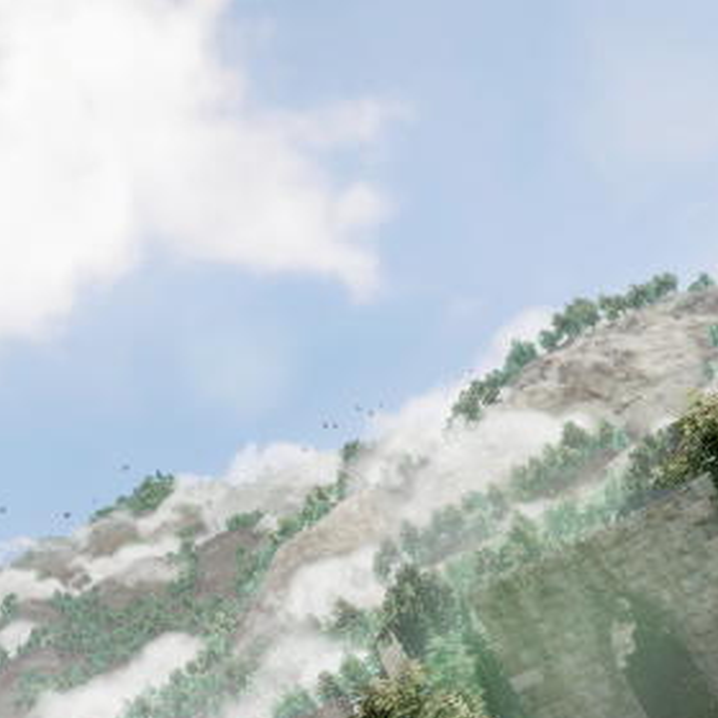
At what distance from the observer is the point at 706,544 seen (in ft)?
60.4

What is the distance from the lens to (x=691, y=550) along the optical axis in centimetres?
1850

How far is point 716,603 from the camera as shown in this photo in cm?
1803

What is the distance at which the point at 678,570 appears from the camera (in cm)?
1841

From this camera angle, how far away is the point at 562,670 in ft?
59.6

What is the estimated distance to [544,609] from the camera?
735 inches

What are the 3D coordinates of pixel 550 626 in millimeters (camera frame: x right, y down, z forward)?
(4318, 6294, 18512)

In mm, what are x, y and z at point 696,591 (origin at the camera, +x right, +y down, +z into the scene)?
(7424, 5321, 18204)

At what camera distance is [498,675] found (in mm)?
35470

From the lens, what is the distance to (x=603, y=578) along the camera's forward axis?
1865cm

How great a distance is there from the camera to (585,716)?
17752 mm
